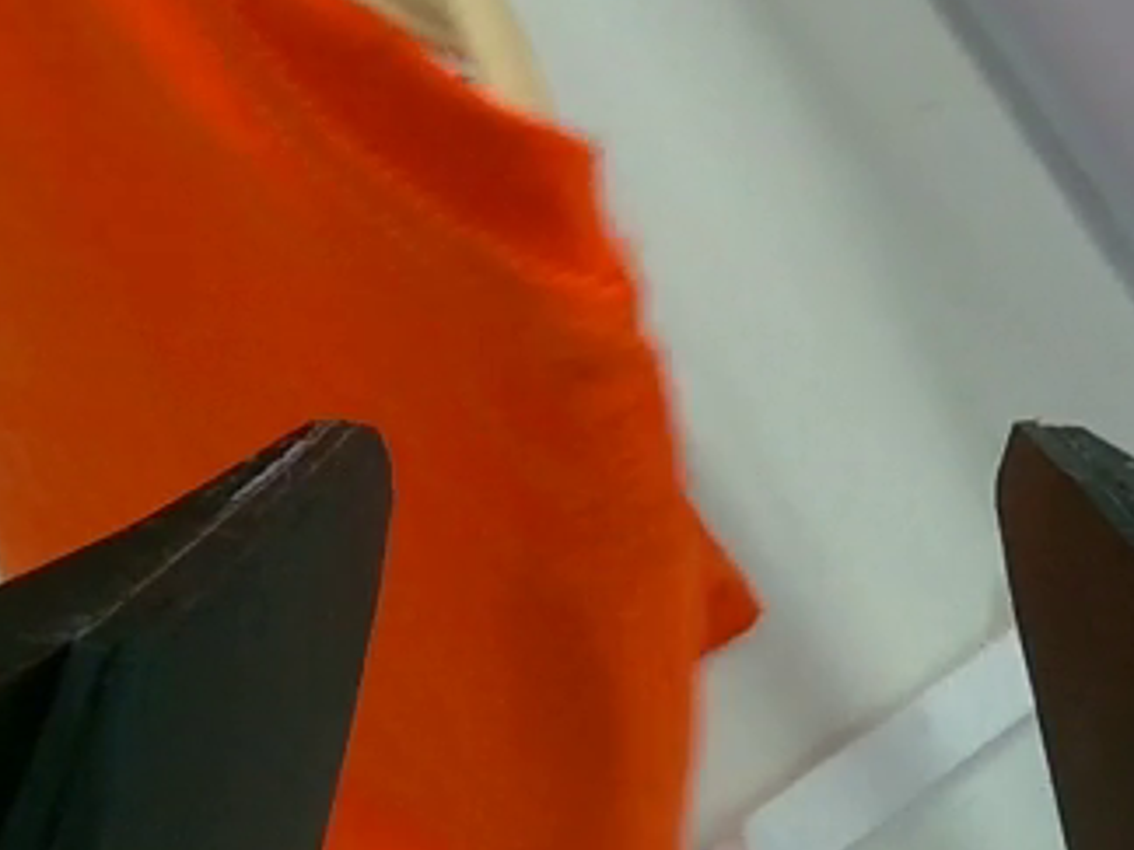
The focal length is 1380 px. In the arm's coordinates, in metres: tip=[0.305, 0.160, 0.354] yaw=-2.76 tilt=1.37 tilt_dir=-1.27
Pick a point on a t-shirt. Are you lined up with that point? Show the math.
T-shirt: pixel (197, 211)
Where the gripper would land, going straight down: (284, 813)
Gap right in the picture ≈ -0.055 m
Gap up in the picture ≈ 0.063 m
Picture right, in the arm's axes = (cos(yaw), sin(yaw)) = (cos(-2.76), sin(-2.76)) = (-0.928, -0.372)
Picture up, in the arm's axes = (-sin(yaw), cos(yaw)) = (0.372, -0.928)
Move = gap right × picture right + gap up × picture up = -0.055 × (-0.928, -0.372) + 0.063 × (0.372, -0.928) = (0.074, -0.038) m
Goal = tip + move = (0.305, 0.160) + (0.074, -0.038) = (0.379, 0.122) m
Distance to move = √(0.074² + (-0.038)²) = 0.083 m
Lined up (within 0.02 m)? 0.083 ≥ 0.02, so no
